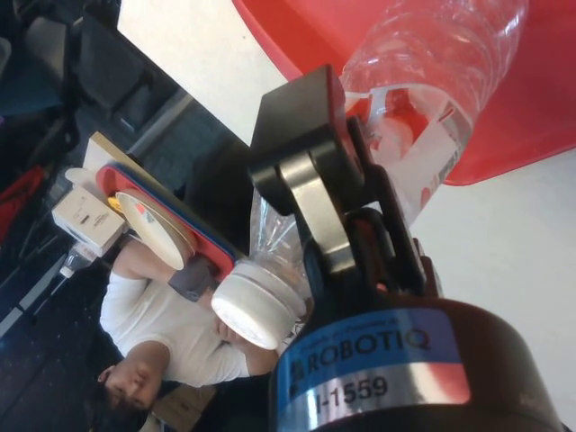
1. How far from the camera would you say the person at <171, 333> is?
(a) 97.2 cm (b) 177.8 cm
(b) 177.8 cm
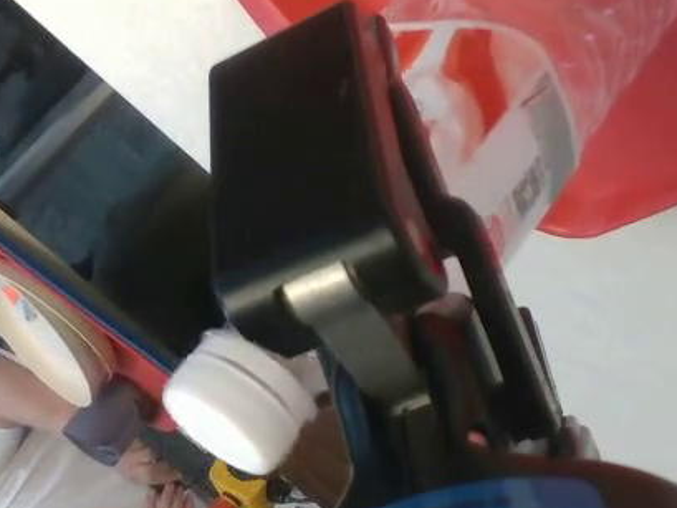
2. How far from the camera would you say the spot at <537, 47> is?
(a) 16.5 cm (b) 25.8 cm
(b) 25.8 cm
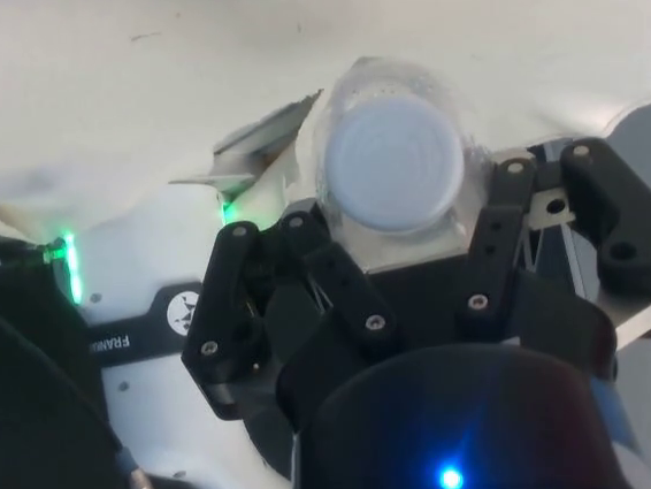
3. How far from the camera would you say the spot at <174, 230> is?
(a) 36.2 cm (b) 59.0 cm (c) 22.3 cm
(b) 59.0 cm
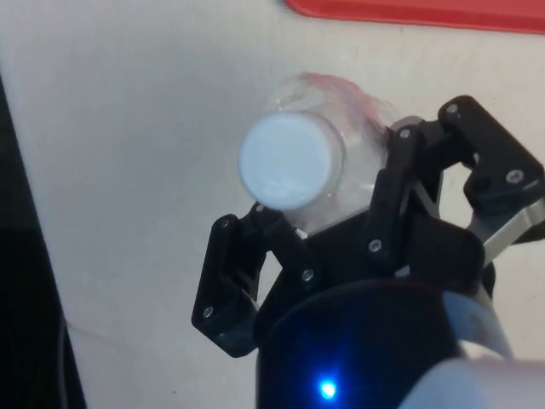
4. How far from the camera would you say the spot at <37, 194> is?
(a) 26.3 cm (b) 50.6 cm
(b) 50.6 cm
